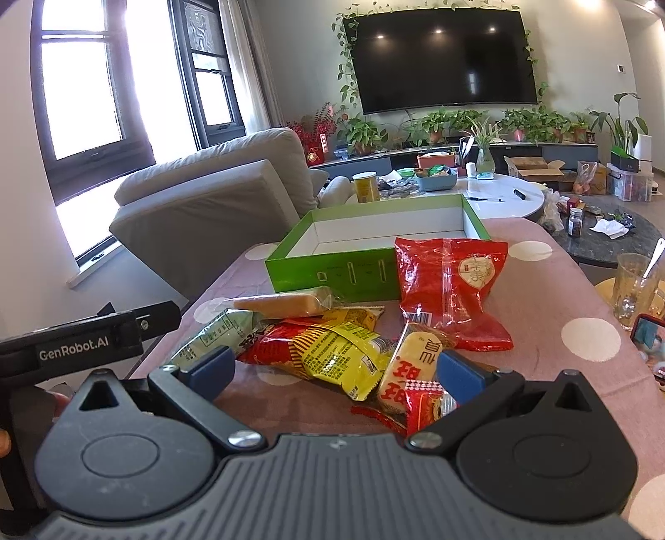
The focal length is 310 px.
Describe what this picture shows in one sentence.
A black two-jawed gripper faces a pile of packaged snacks in front of a green box on a pink cloth with pale dots, in a living room with a grey sofa, plants and a wall-mounted TV.
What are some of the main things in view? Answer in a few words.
Snack packets, a box, a gripper, a sofa, a TV, potted plants and windows.
Given pixel (235, 95) and the big red bag at (453, 283), return the one closer to the camera.
the big red bag at (453, 283)
Compare the depth of pixel (464, 104) and the green box at (333, 270). Which is farther?
pixel (464, 104)
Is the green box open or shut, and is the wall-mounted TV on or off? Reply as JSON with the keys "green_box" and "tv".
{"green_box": "open", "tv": "off"}
